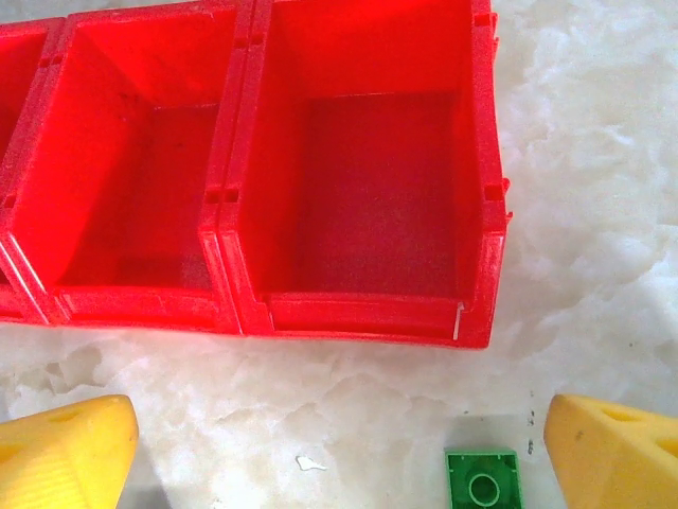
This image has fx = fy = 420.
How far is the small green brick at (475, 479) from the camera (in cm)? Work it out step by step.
Physical span ≈ 3.0 cm
Edge pixels: (450, 480), (520, 479)
Span in the image = √((520 - 450)² + (480 - 479)²) = 70 px
Distance from the camera = focal length × physical span / span in the image = 420 × 3.0 / 70 = 18.0 cm
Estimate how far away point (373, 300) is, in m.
0.197
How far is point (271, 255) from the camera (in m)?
0.215
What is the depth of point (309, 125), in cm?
27.8
